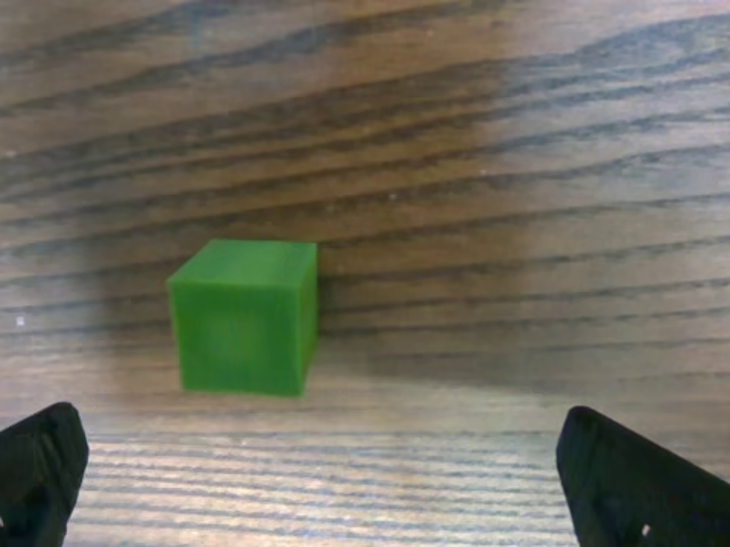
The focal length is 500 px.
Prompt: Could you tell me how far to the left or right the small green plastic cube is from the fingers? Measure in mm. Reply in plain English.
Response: Relative to the jaws, the side-to-side position of the small green plastic cube is 18 millimetres to the left.

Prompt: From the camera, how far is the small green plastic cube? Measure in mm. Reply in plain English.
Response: From the lens, the small green plastic cube is about 97 millimetres away.

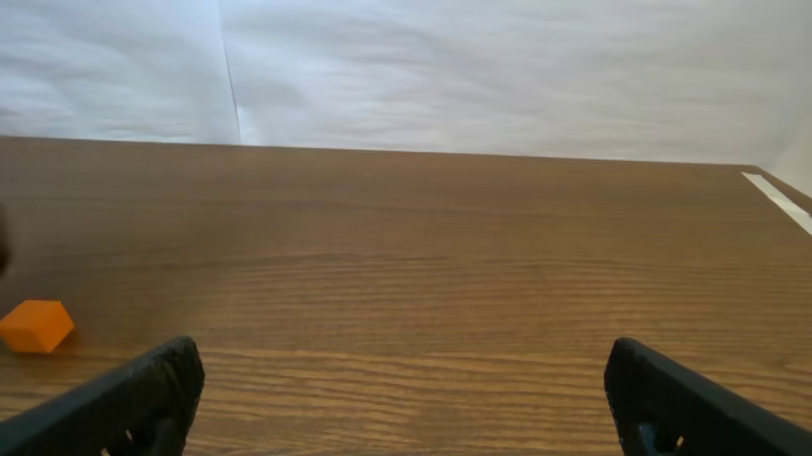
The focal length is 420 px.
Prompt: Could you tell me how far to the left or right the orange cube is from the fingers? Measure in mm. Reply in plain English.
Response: Relative to the jaws, the side-to-side position of the orange cube is 264 millimetres to the left.

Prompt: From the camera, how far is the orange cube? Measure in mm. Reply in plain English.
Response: From the lens, the orange cube is about 283 millimetres away.

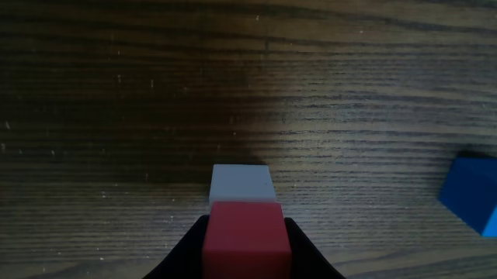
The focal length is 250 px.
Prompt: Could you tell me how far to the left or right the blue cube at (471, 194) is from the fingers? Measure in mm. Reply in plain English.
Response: Relative to the jaws, the side-to-side position of the blue cube at (471, 194) is 103 millimetres to the right.

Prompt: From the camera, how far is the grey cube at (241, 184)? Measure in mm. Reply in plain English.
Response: From the lens, the grey cube at (241, 184) is about 104 millimetres away.

